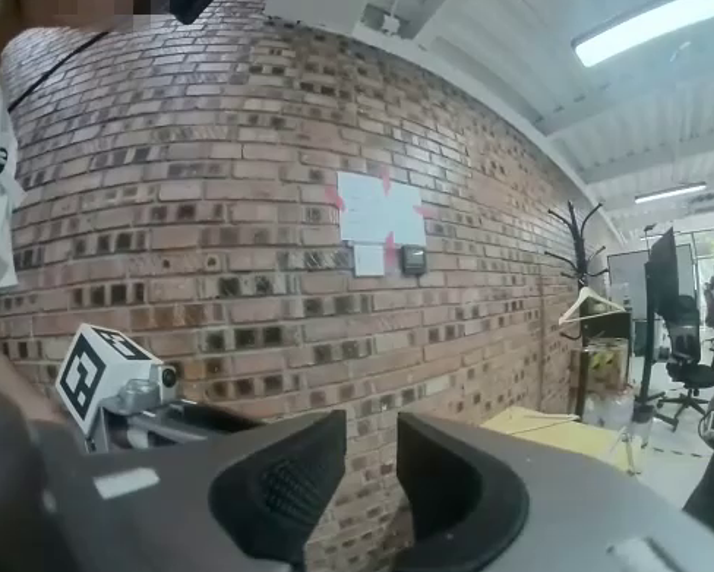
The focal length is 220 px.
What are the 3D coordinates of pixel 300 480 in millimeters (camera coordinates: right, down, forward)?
(-23, 74, 66)

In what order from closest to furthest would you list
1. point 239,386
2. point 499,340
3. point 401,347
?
point 239,386 < point 401,347 < point 499,340

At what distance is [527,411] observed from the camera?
0.738m

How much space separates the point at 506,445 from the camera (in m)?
0.056

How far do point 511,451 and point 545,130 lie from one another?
8.651ft

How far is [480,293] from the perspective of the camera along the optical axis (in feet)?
2.629

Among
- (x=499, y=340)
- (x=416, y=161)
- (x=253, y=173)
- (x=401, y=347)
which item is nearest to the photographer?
(x=253, y=173)

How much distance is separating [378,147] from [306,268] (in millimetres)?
485

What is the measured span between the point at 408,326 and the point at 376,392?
8.70 inches

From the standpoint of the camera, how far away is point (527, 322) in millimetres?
936

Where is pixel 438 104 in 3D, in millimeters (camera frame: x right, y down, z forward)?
(364, -865, 851)

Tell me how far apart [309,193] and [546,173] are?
1859mm

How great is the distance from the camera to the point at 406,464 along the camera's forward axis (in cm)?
8.8

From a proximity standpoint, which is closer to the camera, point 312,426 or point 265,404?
point 312,426

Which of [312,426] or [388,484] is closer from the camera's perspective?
[312,426]

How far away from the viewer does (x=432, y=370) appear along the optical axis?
2.214 feet

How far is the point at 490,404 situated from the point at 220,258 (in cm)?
111.3

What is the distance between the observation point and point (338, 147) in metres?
0.631

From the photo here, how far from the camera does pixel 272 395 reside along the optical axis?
491 millimetres

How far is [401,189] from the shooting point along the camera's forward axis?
699 mm

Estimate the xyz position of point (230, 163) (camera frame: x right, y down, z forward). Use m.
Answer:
(-0.334, -0.326, 0.510)

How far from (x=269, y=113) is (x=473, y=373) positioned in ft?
3.716

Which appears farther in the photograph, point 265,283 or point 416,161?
point 416,161
